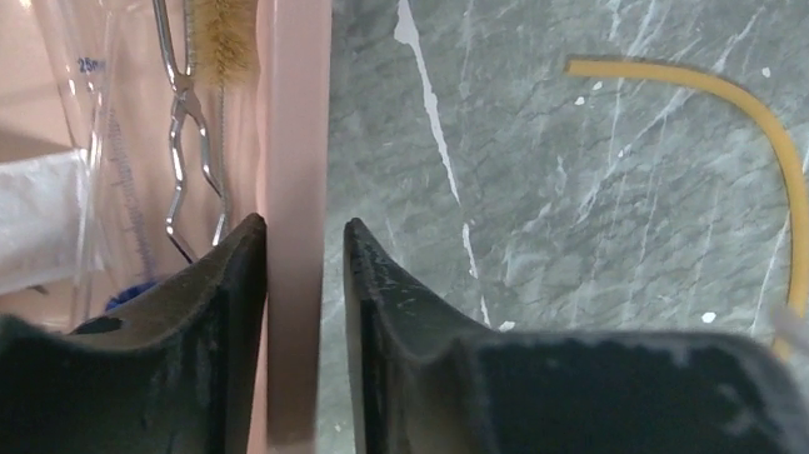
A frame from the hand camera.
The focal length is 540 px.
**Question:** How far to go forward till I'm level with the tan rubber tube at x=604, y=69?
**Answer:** 11.0 cm

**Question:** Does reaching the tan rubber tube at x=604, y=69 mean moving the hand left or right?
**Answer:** right

